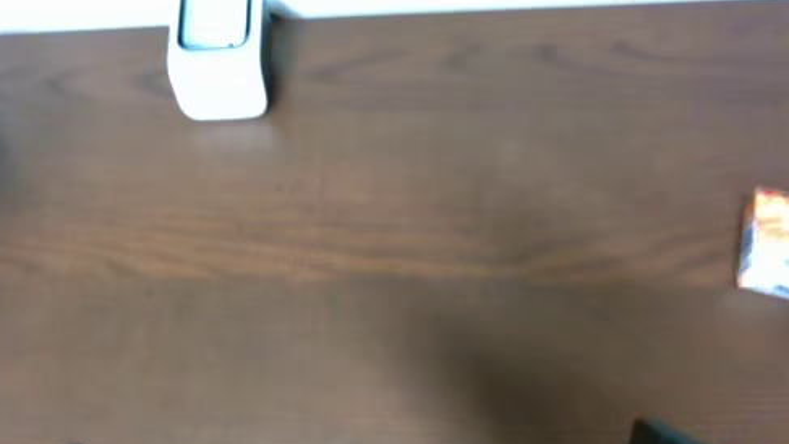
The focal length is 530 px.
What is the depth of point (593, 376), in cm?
35.9
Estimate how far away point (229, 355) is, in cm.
39.6
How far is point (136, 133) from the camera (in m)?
0.531
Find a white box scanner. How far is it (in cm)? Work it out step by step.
Pixel: (214, 52)
Edges: (167, 58), (263, 58)
Size in pixels = 263 − 167 = 96 px
Physical size ≈ 9.0 cm
Depth = focal length × physical size / size in pixels = 530 × 9.0 / 96 = 49.7 cm
